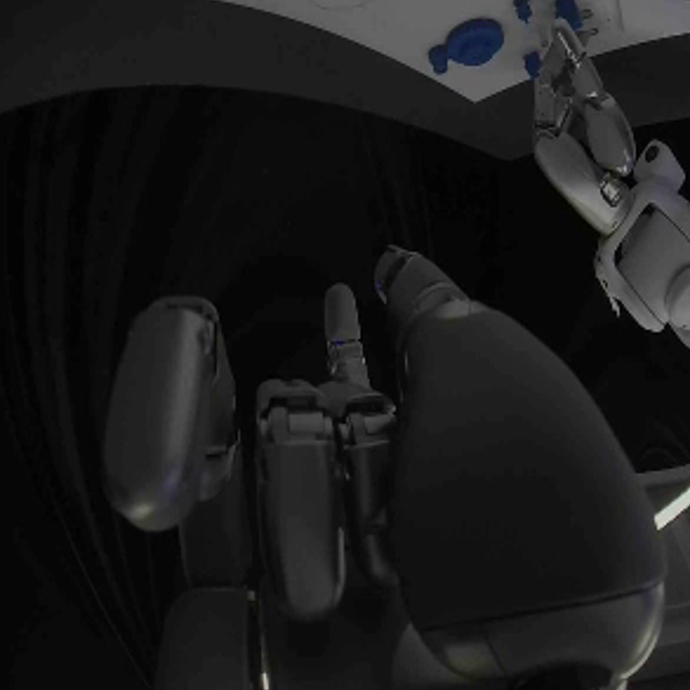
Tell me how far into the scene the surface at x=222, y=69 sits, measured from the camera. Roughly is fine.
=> 0.26 metres
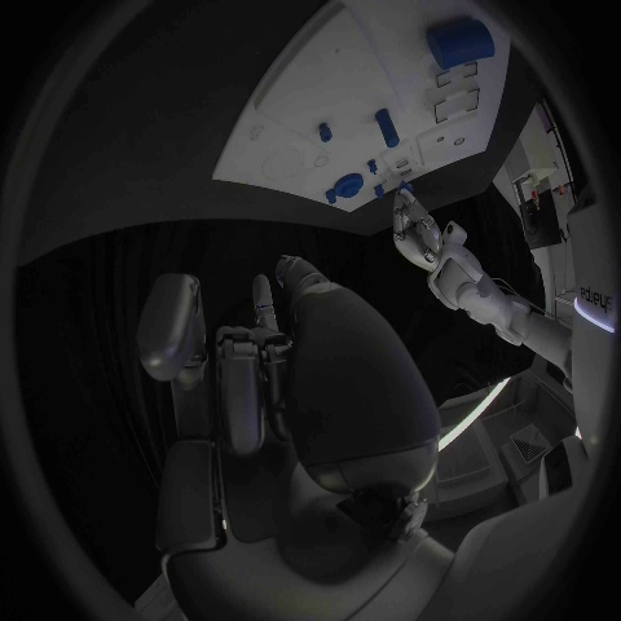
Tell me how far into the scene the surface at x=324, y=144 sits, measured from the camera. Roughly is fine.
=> 0.18 metres
